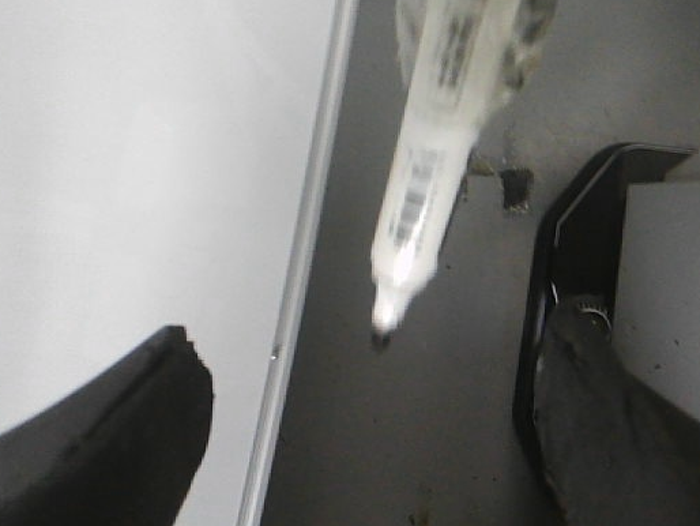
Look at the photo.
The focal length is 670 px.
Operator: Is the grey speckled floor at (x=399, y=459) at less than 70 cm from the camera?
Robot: No.
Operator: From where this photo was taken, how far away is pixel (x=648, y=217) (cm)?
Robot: 78.6 cm from the camera.
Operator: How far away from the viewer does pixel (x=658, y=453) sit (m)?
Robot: Its depth is about 0.079 m.
